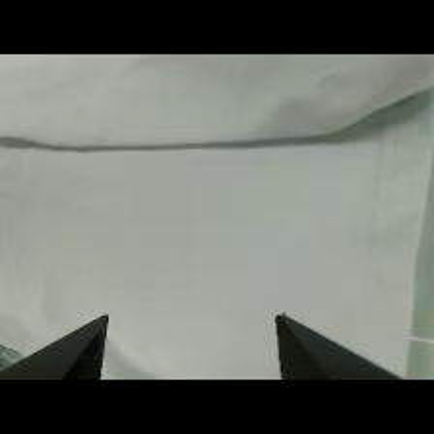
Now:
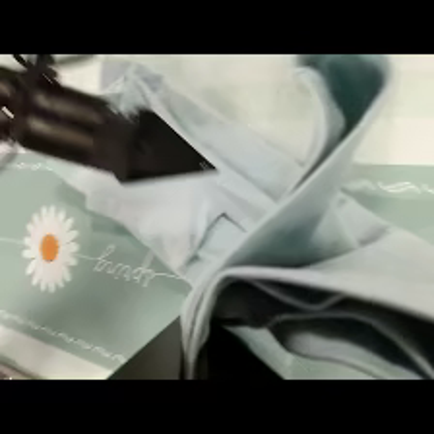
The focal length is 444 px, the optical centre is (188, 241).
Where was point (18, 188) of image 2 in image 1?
out of view
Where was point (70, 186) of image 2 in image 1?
out of view
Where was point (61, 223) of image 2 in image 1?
out of view
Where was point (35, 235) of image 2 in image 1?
out of view
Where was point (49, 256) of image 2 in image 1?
out of view
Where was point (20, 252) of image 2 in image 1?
out of view
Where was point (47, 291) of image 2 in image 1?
out of view
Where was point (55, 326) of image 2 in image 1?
out of view
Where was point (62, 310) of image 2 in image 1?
out of view
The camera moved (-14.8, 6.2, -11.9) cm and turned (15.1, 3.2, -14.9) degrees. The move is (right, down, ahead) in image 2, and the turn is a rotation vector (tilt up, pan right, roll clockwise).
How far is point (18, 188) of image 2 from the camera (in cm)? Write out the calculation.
In image 1: out of view, so can't triangulate
Depth by eye ≈ 68.1 cm
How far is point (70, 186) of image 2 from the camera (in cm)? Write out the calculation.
In image 1: out of view, so can't triangulate
Depth by eye ≈ 60.9 cm
